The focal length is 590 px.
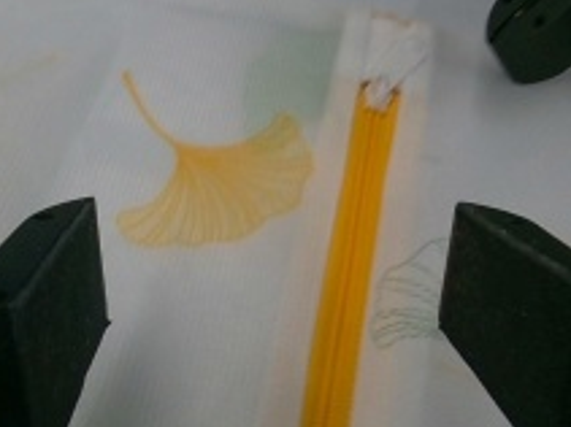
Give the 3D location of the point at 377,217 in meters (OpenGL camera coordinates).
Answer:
(0.023, -0.001, -0.151)

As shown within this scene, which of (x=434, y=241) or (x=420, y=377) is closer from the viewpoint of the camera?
(x=420, y=377)

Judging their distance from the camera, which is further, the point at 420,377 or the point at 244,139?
the point at 244,139

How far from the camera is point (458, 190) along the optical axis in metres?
0.160

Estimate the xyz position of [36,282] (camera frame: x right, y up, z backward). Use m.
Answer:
(-0.032, -0.009, -0.073)

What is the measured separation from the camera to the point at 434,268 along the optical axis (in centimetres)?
14.5

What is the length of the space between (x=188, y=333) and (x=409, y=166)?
2.98 inches

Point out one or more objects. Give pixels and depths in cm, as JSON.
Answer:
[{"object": "orange zipper", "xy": [339, 336], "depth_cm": 13.2}]

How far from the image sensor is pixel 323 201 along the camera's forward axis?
0.151 meters

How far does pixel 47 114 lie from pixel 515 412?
5.07 inches

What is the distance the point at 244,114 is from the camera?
0.535 ft

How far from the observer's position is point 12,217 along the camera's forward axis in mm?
134

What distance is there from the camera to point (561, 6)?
6.08 inches

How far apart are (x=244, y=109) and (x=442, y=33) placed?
0.240 ft

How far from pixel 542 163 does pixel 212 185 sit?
0.300ft

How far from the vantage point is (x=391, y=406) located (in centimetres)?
12.5

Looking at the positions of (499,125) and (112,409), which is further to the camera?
(499,125)

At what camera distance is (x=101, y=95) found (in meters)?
0.158
